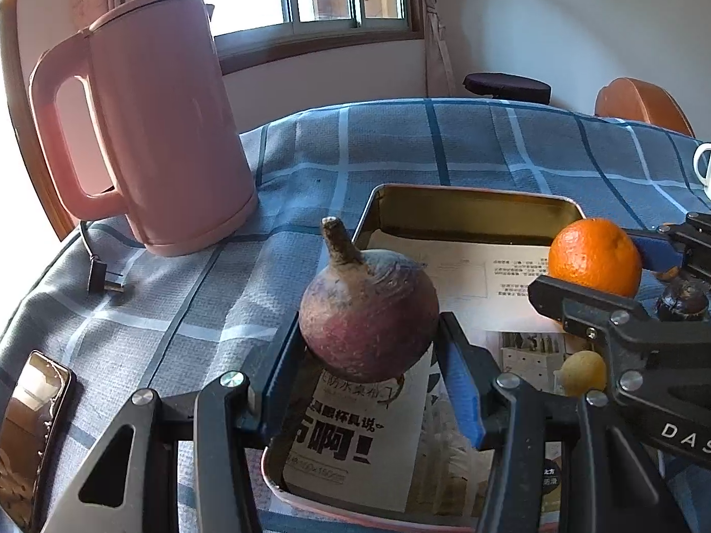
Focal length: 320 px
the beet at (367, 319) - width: 45 mm
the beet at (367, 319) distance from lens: 90 mm
